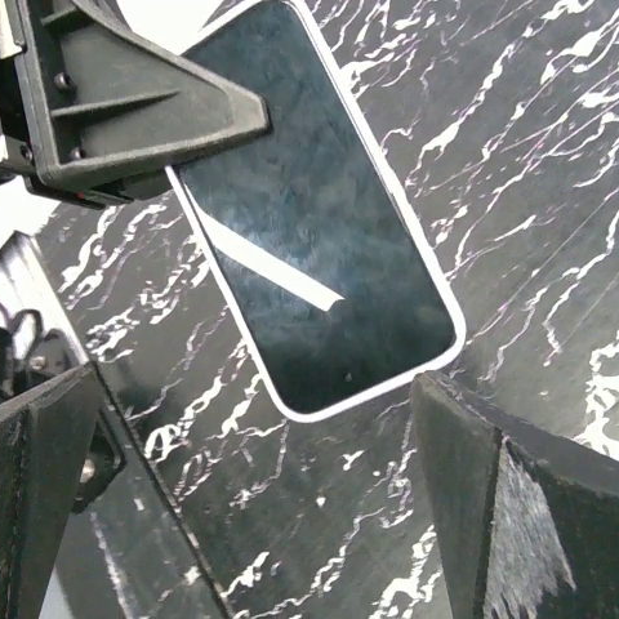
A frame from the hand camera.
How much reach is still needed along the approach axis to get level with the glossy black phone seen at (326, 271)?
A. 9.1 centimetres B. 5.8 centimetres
B.
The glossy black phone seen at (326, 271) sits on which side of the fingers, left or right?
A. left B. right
B.
